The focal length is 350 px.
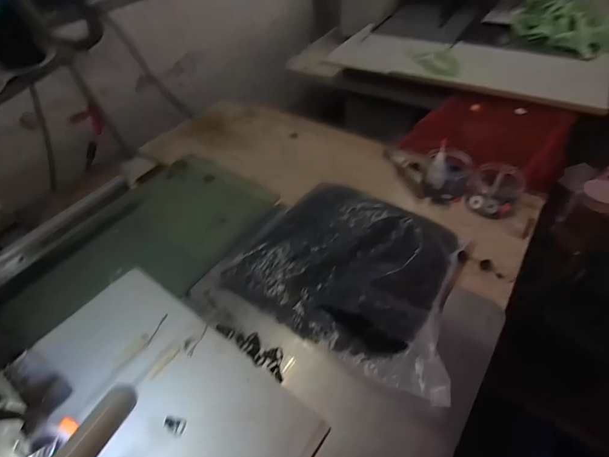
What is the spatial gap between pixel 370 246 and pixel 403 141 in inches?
18.25

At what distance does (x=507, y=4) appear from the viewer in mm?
1236

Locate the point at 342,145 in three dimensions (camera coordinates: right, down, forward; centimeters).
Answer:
(8.5, -18.4, 76.3)

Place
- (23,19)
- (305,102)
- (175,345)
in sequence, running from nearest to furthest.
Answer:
(175,345)
(23,19)
(305,102)

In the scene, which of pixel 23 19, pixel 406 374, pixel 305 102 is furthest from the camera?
pixel 305 102

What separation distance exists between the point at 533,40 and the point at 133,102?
1281 millimetres

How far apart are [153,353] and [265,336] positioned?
0.154 metres

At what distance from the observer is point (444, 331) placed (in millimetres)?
446

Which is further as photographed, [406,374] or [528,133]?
[528,133]

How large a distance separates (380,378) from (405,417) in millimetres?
48

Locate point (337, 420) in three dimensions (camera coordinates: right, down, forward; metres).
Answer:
(0.038, 0.223, 0.400)

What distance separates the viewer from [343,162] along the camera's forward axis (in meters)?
0.727

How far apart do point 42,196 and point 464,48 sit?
1298 millimetres

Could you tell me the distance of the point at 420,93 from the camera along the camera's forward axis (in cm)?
112.0

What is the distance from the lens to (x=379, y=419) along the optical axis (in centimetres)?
39.5

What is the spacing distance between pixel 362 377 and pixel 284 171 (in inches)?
17.15

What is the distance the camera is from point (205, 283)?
54.2 centimetres

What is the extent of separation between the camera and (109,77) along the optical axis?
107.6 centimetres

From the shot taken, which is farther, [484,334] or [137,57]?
[137,57]

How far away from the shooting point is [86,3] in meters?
1.081

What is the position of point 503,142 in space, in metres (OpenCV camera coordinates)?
(0.466, -0.202, 0.806)

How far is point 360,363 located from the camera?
430 millimetres

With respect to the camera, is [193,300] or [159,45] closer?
[193,300]
